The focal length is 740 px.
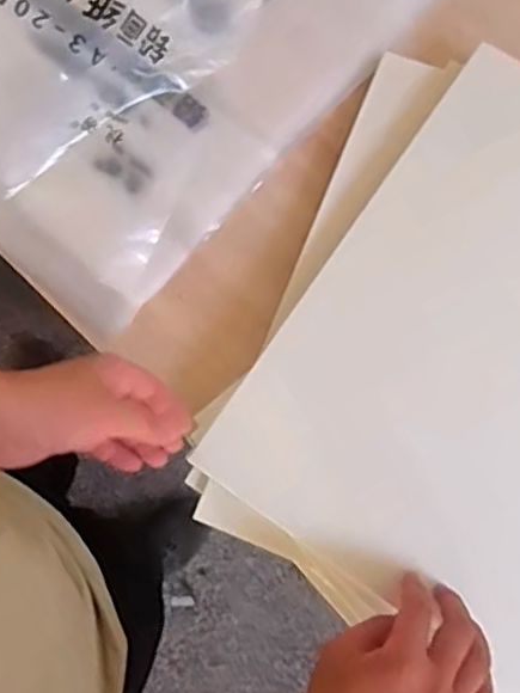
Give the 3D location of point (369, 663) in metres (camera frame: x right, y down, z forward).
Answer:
(0.065, 0.187, 0.451)

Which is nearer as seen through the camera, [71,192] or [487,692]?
[487,692]

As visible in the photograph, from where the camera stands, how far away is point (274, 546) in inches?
21.25

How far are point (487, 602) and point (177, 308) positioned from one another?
12.37 inches

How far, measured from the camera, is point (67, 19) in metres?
0.53

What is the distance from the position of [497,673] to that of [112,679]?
10.27 inches

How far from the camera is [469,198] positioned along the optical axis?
0.58m

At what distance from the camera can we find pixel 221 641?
4.180 feet

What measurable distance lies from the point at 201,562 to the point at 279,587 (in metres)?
0.14

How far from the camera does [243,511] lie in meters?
0.54

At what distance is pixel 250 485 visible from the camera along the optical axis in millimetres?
568

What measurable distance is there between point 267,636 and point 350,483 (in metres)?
0.82

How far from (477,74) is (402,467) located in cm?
32.1

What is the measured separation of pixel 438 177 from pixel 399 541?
279 millimetres

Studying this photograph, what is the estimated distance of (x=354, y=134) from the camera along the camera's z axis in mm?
603

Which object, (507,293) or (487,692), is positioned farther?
(507,293)

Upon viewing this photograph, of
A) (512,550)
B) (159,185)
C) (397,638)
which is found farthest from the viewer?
(159,185)

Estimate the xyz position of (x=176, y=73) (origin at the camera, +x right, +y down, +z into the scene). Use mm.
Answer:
(-68, -222, 589)

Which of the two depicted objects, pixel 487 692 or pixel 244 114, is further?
pixel 244 114

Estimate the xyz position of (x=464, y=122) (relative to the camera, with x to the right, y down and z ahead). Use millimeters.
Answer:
(163, -179, 583)

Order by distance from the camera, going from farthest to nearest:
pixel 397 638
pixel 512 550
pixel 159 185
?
1. pixel 159 185
2. pixel 512 550
3. pixel 397 638

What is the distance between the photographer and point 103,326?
57.2 centimetres

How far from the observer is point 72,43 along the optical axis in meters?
0.53
